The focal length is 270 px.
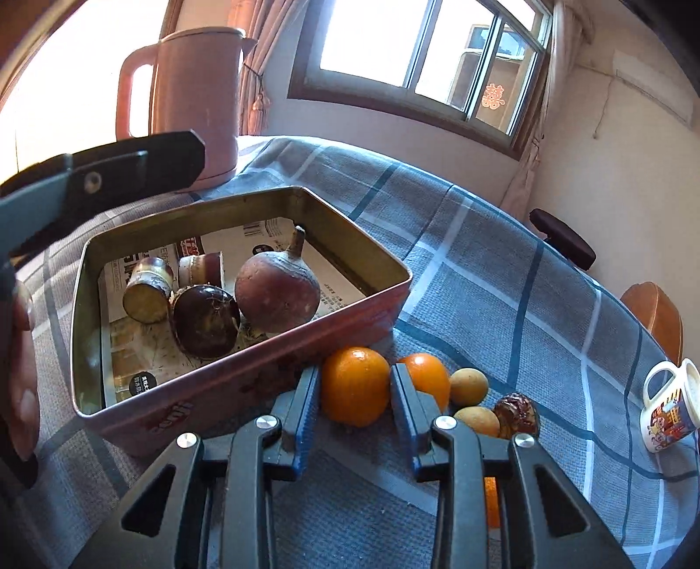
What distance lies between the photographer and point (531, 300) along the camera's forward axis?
0.242 metres

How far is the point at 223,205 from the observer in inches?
7.61

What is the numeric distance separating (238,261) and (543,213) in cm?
206.3

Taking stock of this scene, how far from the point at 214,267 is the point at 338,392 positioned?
0.106 meters

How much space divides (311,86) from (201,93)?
884 millimetres

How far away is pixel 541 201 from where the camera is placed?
1.787m

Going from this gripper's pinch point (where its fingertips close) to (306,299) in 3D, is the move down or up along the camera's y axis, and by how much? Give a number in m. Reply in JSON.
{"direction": "up", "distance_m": 0.038}

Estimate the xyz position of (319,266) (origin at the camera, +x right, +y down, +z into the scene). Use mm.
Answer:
(-28, -29, 222)

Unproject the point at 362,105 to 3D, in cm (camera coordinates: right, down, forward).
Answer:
(4.0, -86.7, 95.9)

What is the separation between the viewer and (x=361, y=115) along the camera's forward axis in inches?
39.23

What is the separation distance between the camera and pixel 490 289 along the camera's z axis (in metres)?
0.245

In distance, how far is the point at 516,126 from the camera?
145.5 cm

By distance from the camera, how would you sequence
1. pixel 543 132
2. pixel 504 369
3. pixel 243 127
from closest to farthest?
pixel 504 369, pixel 243 127, pixel 543 132

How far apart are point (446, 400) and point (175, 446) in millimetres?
126

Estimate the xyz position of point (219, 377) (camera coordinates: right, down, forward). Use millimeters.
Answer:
(-54, 31, 96)

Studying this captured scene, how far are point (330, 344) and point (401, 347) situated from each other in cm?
6.4

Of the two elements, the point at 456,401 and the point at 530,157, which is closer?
the point at 456,401

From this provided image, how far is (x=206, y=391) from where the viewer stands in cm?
9.5

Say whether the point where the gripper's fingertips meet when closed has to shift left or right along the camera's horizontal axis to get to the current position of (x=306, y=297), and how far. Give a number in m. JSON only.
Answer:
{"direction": "left", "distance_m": 0.026}

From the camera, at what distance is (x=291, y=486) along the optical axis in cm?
10.2

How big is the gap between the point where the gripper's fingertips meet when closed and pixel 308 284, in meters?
0.056

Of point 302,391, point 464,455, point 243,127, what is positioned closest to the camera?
point 464,455

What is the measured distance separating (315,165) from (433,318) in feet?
0.821

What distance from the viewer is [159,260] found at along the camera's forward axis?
14.5 centimetres

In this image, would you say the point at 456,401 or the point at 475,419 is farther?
the point at 456,401

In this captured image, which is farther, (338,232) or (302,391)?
(338,232)

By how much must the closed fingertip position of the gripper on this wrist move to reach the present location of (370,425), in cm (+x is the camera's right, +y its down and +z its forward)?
(0.9, 3.1, 0.6)
